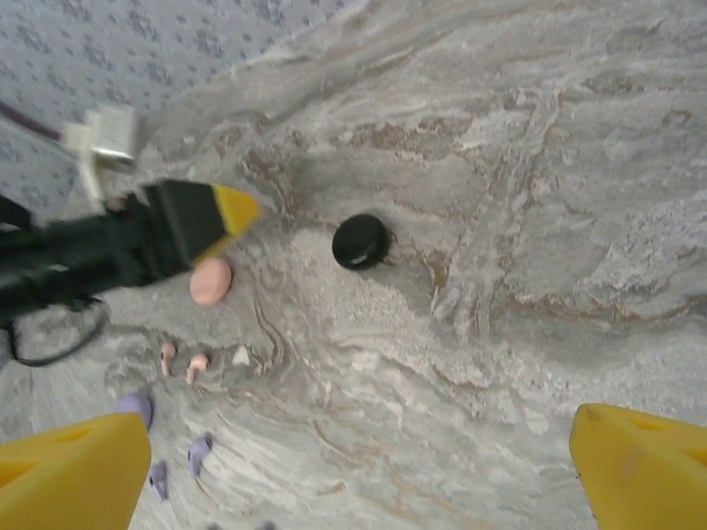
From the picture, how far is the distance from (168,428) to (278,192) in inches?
10.18

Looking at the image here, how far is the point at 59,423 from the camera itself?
523 mm

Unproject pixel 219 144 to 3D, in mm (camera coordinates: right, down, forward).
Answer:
(-176, -157, 557)

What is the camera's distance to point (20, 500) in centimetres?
6.1

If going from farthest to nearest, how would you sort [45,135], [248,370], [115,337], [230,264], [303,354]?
[45,135], [115,337], [230,264], [248,370], [303,354]

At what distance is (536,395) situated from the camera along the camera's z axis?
25.4 centimetres

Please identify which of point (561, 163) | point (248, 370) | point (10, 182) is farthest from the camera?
point (10, 182)

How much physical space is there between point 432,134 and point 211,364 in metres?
0.296

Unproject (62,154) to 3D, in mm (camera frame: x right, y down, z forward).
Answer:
(-577, -220, 842)

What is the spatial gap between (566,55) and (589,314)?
204mm

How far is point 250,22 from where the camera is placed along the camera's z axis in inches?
22.35

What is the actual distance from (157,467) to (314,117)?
0.383 m

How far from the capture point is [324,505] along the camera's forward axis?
0.987 feet

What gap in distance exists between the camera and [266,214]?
0.451m

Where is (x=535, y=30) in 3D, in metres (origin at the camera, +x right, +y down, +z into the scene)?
(0.148, -0.194, 0.351)

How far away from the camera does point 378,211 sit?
0.372 m

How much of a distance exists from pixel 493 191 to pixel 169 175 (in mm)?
463

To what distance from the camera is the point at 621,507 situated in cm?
7.8

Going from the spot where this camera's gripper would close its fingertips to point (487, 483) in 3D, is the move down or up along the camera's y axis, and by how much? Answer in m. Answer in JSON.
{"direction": "down", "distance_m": 0.092}

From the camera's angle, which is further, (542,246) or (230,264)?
(230,264)

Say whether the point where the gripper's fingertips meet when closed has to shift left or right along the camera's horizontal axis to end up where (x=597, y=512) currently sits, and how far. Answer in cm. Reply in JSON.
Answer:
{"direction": "right", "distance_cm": 4.8}

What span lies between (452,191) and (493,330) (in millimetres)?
116

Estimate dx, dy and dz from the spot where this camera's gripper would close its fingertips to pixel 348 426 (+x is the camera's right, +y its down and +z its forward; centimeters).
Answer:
(-0.6, 8.2, 22.0)

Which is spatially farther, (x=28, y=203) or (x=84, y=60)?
(x=28, y=203)

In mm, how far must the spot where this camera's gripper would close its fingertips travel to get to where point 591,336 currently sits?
208

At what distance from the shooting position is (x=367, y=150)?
0.406 metres

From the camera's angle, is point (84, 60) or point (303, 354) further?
point (84, 60)
